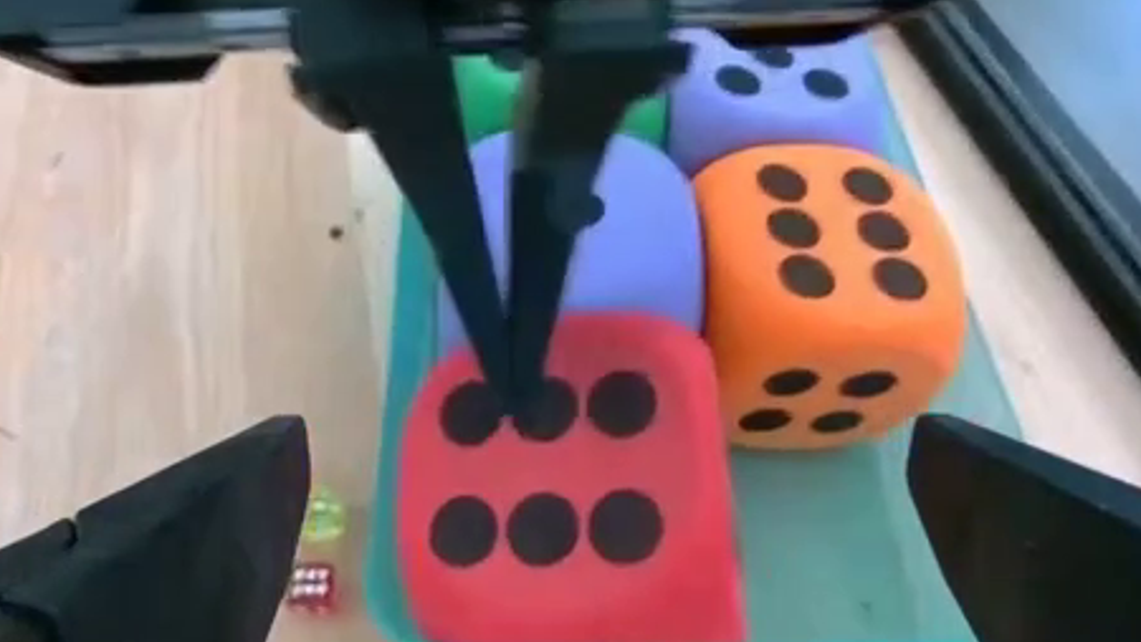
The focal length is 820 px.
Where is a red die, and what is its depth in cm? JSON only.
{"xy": [575, 514], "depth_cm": 18.6}
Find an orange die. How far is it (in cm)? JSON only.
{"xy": [826, 294], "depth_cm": 23.5}
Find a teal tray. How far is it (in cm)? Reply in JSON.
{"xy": [843, 547], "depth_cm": 27.8}
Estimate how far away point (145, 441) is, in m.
0.283
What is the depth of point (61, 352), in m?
0.300
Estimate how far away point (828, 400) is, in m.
0.256
